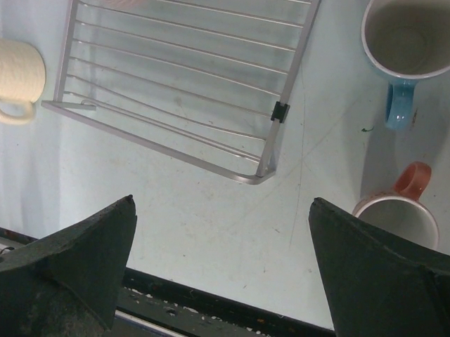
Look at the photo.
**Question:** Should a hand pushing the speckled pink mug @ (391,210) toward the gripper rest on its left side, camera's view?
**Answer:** no

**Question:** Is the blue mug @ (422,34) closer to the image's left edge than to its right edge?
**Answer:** no

